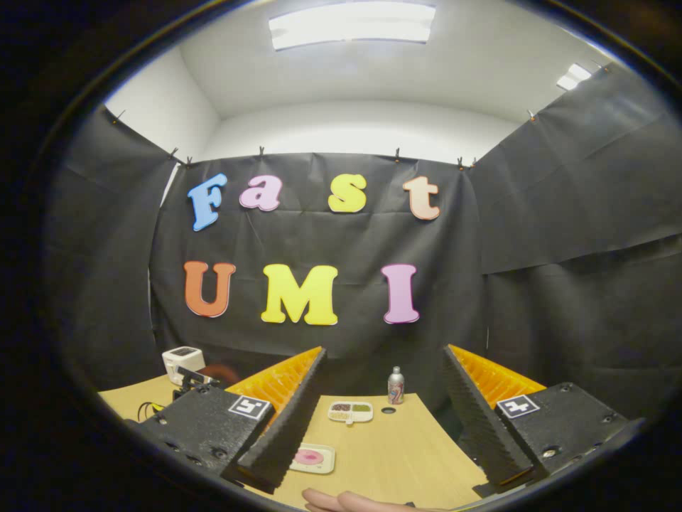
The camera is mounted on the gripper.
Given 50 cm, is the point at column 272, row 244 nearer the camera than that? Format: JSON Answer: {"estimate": false}
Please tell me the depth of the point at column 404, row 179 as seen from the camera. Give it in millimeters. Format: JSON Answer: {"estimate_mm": 1181}
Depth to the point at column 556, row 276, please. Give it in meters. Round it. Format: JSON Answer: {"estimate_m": 0.53}
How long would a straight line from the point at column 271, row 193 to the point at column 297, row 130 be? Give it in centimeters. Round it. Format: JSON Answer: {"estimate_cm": 96}
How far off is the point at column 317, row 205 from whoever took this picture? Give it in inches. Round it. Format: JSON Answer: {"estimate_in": 45}
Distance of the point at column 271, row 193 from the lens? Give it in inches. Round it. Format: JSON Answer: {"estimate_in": 45}
